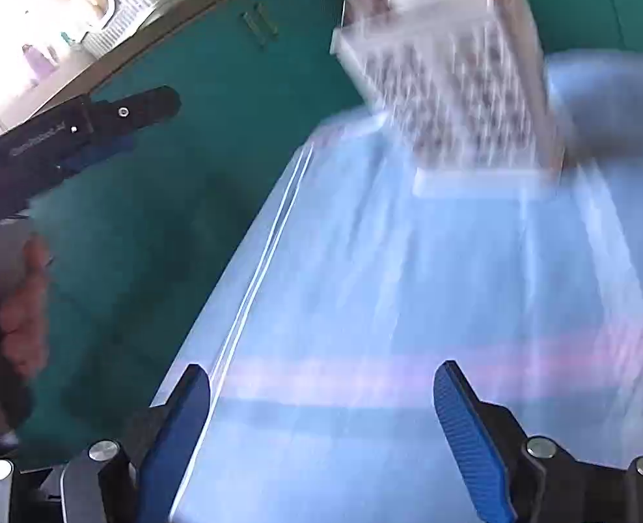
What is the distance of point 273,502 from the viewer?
218mm

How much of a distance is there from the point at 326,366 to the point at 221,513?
13.0 centimetres

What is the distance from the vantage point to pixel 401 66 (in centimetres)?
26.5

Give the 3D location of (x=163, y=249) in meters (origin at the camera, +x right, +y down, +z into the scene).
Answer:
(-0.298, -0.024, 0.713)

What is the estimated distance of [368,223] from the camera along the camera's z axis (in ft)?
1.19

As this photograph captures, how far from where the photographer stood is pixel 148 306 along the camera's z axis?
2.266 feet

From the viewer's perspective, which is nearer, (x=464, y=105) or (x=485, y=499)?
(x=485, y=499)

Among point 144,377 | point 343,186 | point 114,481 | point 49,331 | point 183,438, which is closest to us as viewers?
point 114,481

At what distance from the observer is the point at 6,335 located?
160 millimetres

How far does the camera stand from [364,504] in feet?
0.63

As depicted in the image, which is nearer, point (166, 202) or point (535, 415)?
point (535, 415)

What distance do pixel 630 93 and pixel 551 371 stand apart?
0.29 m

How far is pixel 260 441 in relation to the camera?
258 millimetres

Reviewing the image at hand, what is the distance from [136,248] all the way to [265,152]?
0.38 m

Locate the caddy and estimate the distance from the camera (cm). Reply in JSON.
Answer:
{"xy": [461, 86], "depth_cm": 25.2}

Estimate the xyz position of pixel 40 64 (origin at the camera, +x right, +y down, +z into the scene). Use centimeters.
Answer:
(-87.8, -61.7, 91.2)

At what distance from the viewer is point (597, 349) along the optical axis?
0.585 feet

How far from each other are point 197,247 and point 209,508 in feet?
1.96
